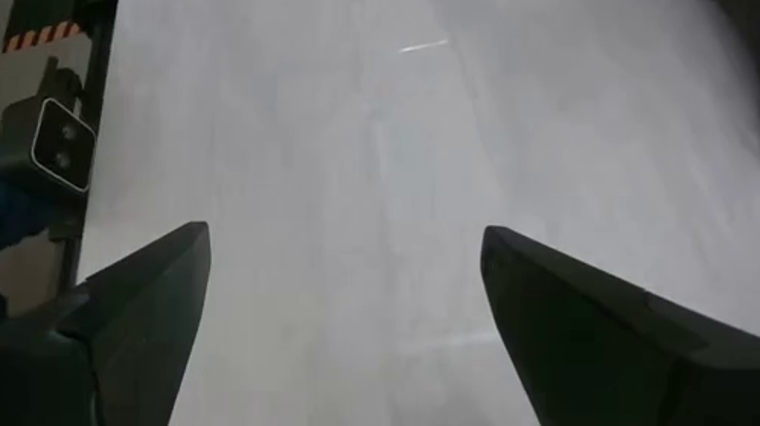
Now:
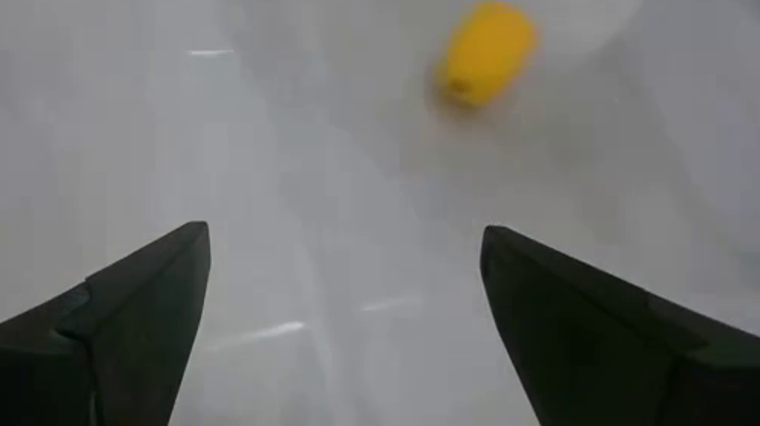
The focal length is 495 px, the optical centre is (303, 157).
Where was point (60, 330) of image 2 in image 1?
on the gripper
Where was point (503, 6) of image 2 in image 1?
out of view
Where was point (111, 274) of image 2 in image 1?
on the gripper
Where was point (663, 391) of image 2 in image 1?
on the gripper
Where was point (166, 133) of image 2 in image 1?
[480, 119]
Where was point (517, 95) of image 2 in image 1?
out of view
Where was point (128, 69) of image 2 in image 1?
[433, 61]
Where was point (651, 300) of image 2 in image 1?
on the gripper
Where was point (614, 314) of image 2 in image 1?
on the gripper
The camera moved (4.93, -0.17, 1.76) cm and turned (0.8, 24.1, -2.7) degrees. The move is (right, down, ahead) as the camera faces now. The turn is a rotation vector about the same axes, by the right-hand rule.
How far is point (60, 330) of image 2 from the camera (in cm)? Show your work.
In image 1: it moves with the camera, so can't triangulate
Depth ≈ 5.9 cm
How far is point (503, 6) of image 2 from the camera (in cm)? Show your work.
In image 1: out of view, so can't triangulate
Depth ≈ 27.6 cm
